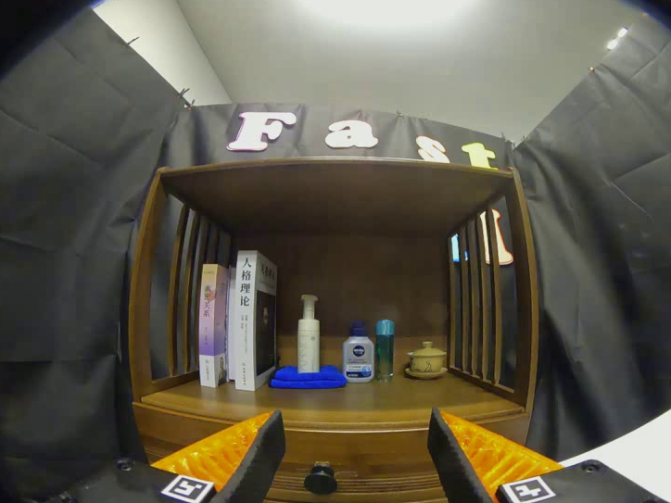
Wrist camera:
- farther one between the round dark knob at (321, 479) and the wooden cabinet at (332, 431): wooden cabinet
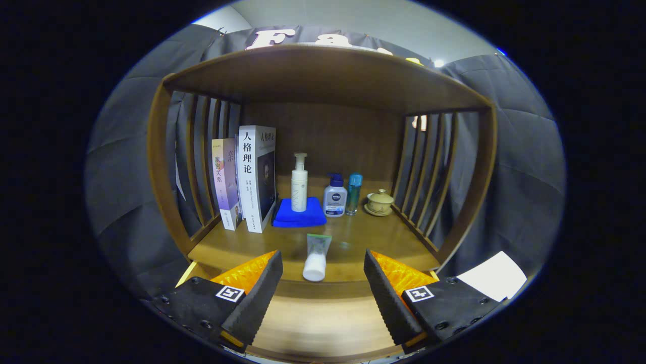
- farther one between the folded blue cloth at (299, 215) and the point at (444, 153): folded blue cloth at (299, 215)
